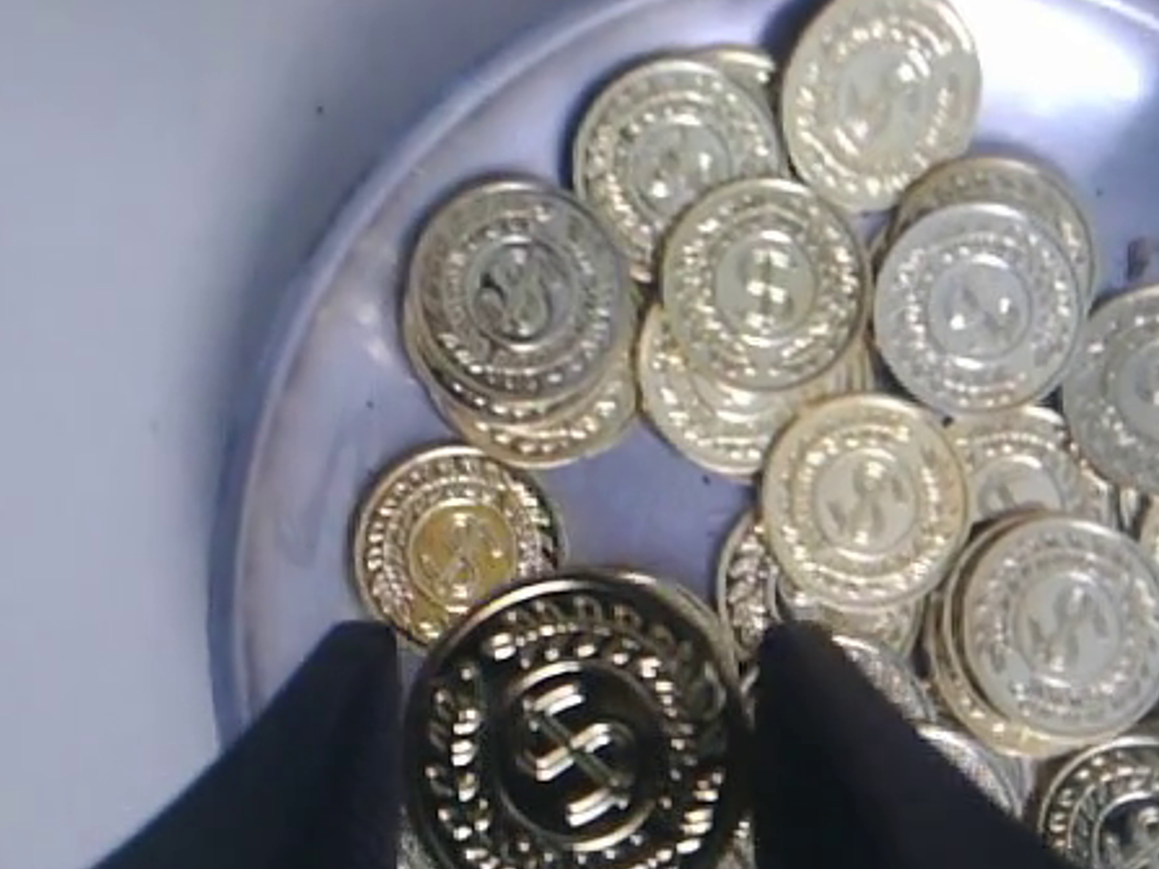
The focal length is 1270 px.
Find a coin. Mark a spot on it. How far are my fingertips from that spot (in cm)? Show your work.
Where the fingertips would meet: at (585, 719), depth ≈ 12.0 cm
Coin: at (880, 81), depth ≈ 20.3 cm
Forward = object depth - fingertip depth = 20.3 - 12.0 = 8.3 cm
Right of the fingertips ≈ 4.8 cm
Down from the fingertips ≈ -7.8 cm
Distance = √(forward² + right² + down²) = √(8.3² + 4.8² + (-7.8)²) = 12.4 cm
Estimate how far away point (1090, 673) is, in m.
0.20
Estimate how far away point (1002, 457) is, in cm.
21.1
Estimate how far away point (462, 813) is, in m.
0.12
